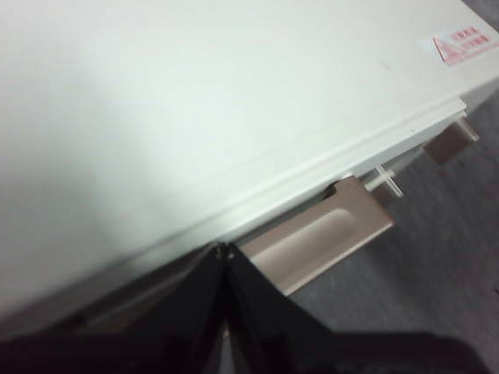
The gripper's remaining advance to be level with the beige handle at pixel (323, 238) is 1.1 in.
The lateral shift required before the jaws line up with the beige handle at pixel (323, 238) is 1.4 in right.
